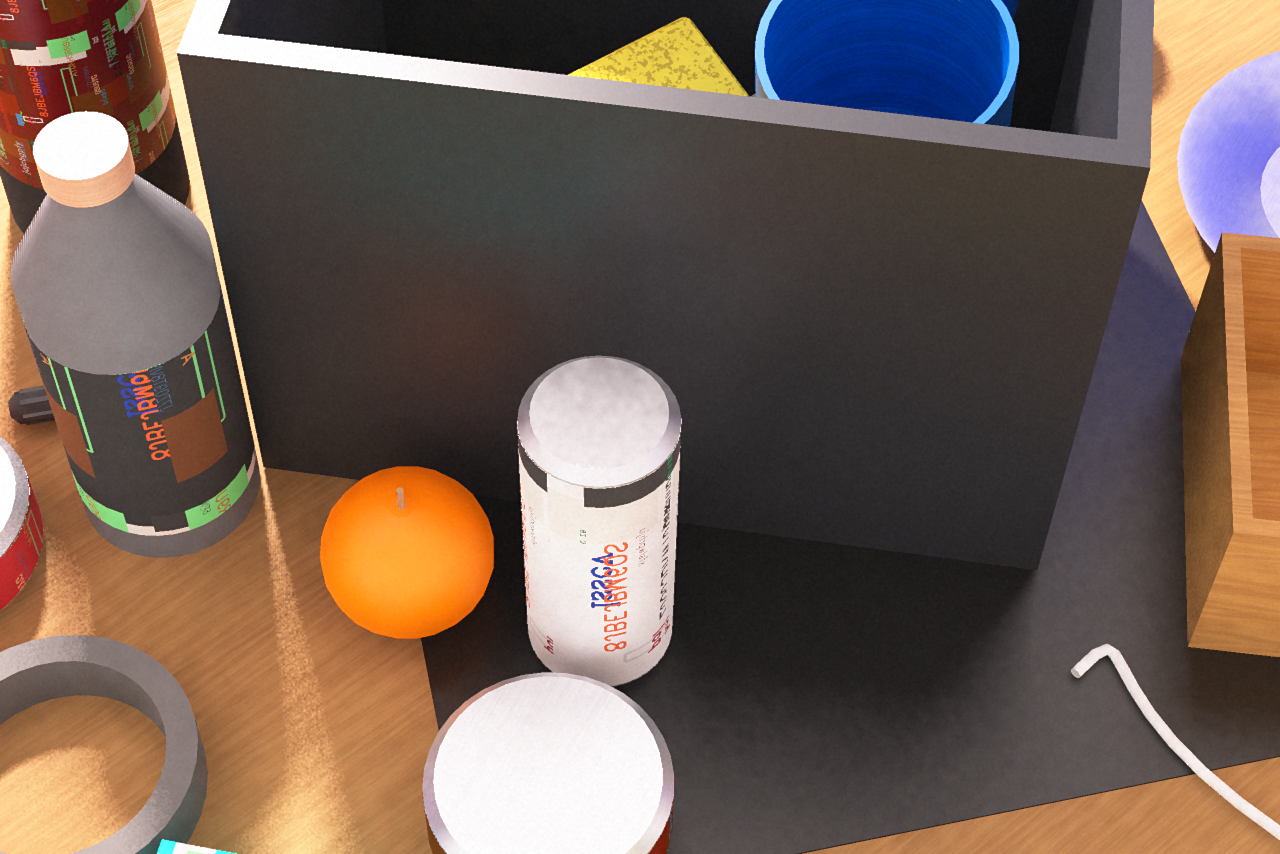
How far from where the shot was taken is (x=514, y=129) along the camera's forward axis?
700mm

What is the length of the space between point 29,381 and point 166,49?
1.133 m

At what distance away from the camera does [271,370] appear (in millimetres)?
821

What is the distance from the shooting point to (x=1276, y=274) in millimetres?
855

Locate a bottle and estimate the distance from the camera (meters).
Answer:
(133,347), 0.749 meters

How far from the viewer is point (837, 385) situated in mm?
777

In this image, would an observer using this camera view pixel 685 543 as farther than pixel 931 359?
Yes

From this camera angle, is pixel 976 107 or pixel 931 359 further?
pixel 976 107

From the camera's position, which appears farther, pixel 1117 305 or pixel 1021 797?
pixel 1117 305

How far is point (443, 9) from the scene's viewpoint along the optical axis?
0.925 meters

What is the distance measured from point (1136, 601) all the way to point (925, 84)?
20.8 cm

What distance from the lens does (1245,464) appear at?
78.5cm

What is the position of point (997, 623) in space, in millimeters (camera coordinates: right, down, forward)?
(133, 73, 834)

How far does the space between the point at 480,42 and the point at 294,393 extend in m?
0.193

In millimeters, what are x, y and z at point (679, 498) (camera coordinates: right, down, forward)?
(15, 27, 846)

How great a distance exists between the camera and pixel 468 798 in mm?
749

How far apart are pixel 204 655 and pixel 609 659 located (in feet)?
0.497

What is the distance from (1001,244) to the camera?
0.708 metres
